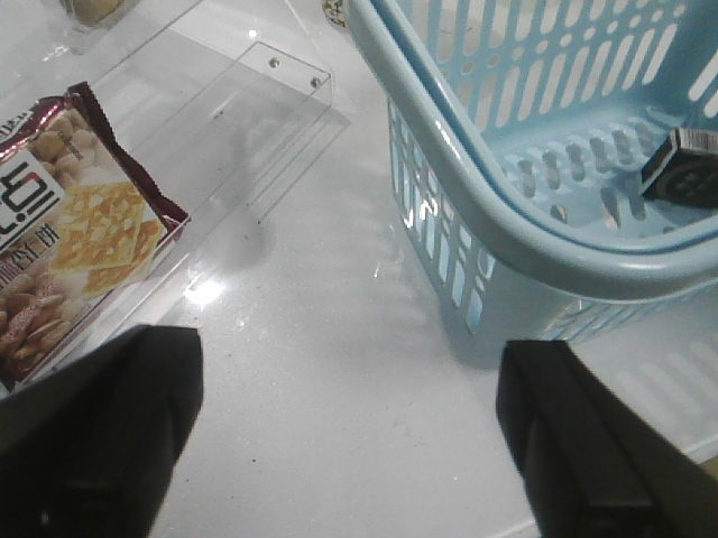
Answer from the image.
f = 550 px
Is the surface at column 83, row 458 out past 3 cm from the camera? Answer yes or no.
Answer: Yes.
